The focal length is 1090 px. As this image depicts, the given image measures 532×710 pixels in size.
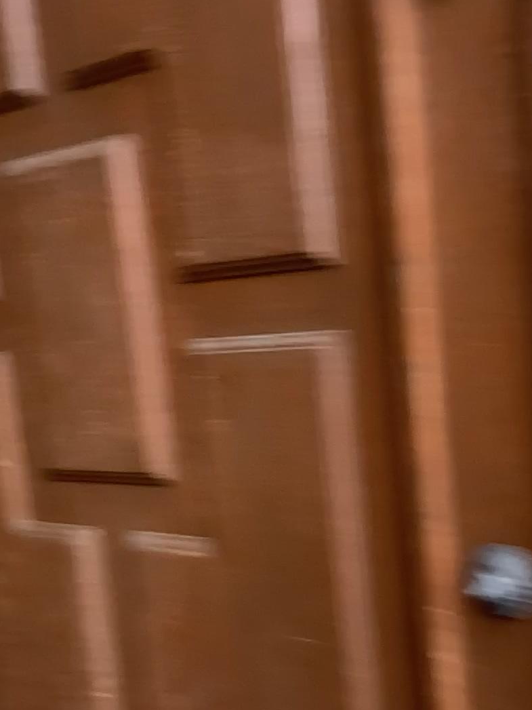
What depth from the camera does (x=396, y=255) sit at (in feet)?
3.15

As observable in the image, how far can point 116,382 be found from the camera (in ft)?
4.07

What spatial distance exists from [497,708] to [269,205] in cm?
51

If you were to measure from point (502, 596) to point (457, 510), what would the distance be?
0.08 metres

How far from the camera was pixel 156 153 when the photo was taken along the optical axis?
116 cm

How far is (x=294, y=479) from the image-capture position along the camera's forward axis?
3.50 feet

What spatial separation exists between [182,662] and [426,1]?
2.43ft

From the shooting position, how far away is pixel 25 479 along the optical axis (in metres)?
1.39

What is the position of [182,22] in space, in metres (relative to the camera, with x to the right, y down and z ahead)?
(-0.08, -0.32, 1.10)

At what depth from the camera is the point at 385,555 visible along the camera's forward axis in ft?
3.32

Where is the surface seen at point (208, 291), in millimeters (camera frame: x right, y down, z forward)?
(-59, -65, 1141)

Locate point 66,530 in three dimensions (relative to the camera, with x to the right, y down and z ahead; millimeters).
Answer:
(-247, 216, 1342)

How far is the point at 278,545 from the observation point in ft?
3.58

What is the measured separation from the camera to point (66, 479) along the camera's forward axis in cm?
134

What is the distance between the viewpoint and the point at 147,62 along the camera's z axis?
3.77 feet
